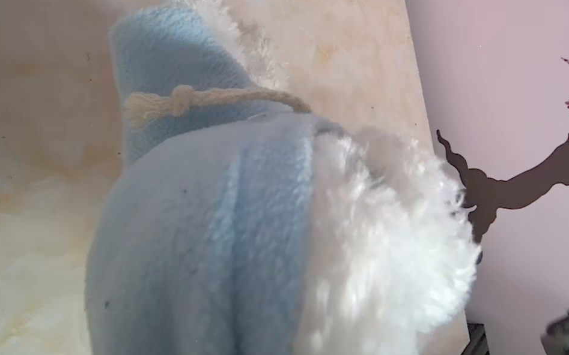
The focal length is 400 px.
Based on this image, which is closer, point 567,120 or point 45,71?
point 45,71

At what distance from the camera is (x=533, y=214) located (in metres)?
0.684

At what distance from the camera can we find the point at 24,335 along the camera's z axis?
0.779 ft

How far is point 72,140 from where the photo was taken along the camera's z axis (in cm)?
26.3

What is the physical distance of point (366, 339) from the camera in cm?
7.2

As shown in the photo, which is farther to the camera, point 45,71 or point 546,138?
point 546,138

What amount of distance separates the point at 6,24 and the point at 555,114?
752mm

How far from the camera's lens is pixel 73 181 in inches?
10.26

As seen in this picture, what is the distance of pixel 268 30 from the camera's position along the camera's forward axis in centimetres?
41.6

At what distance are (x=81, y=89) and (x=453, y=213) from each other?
0.809 feet

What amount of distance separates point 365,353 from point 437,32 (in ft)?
2.688

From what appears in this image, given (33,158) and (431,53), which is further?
(431,53)

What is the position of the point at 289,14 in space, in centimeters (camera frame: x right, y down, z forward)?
(0.7, -17.7, 44.8)

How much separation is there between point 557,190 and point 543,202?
31mm

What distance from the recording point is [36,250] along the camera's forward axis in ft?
0.801

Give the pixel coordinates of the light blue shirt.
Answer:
[193,274]

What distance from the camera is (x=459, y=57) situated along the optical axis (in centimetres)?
74.3

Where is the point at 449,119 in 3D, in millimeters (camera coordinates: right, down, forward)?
(334, -110, 767)
